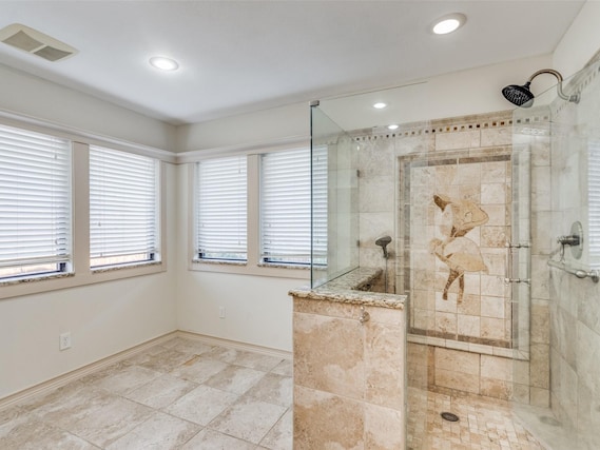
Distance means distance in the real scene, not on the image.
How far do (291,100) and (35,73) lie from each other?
199cm

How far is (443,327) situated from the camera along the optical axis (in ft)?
7.52

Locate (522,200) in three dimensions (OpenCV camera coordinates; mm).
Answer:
(1552, -169, 2039)

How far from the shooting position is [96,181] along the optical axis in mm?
2753

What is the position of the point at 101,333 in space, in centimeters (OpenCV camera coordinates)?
(-182, 100, 274)

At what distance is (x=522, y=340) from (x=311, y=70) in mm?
2471

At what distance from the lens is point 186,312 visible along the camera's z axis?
347 centimetres

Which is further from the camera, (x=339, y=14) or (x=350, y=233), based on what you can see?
(x=350, y=233)

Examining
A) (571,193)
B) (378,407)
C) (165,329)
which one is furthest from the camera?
(165,329)

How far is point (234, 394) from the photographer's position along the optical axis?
7.49 feet

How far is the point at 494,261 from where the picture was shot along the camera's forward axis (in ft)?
7.03

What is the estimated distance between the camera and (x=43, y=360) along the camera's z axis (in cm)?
234

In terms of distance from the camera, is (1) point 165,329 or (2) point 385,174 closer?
(2) point 385,174

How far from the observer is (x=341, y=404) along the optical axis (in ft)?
4.84

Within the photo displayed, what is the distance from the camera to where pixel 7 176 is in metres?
2.19

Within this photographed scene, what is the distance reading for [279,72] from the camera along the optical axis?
7.39 ft

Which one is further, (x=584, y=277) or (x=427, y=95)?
(x=427, y=95)

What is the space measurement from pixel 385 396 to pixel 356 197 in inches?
52.7

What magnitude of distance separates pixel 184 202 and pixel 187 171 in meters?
0.37

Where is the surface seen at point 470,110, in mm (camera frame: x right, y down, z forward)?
(1267, -852, 2171)

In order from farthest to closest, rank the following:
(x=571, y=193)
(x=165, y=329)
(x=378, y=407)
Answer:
1. (x=165, y=329)
2. (x=571, y=193)
3. (x=378, y=407)

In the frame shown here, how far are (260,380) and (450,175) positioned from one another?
7.42ft

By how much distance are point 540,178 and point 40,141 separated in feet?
12.2
